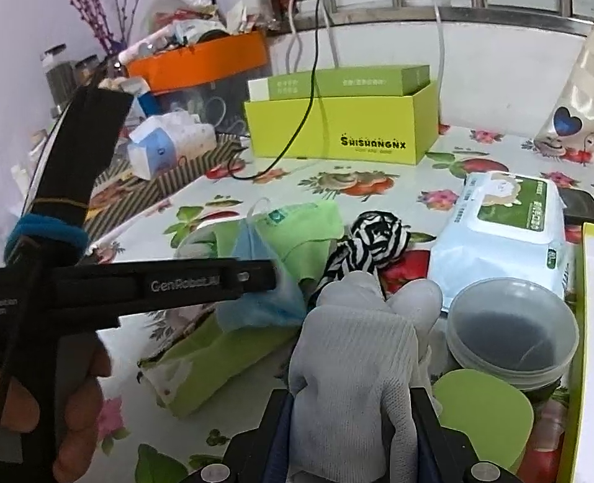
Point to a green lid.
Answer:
[482,415]

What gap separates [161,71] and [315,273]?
0.614 m

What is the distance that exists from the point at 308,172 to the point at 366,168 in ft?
0.257

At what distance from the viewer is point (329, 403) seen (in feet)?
0.322

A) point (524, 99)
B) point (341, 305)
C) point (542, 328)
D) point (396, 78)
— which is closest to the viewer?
point (341, 305)

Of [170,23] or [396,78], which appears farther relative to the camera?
[170,23]

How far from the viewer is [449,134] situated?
58.2 cm

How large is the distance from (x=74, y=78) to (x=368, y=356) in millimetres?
1191

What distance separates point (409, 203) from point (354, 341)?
31.7 centimetres

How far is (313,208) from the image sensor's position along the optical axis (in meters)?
0.312

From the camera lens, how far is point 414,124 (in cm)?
46.4

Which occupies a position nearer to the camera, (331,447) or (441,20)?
(331,447)

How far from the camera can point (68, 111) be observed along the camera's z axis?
13.0cm

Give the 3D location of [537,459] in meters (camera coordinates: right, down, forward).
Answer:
(0.127, 0.113, 0.149)

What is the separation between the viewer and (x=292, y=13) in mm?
664

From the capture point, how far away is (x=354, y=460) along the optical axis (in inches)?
3.50

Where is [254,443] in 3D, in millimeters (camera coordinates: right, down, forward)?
(-12, 49, 85)

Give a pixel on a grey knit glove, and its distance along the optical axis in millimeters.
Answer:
[355, 370], 101 millimeters

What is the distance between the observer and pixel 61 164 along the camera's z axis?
12.6 centimetres
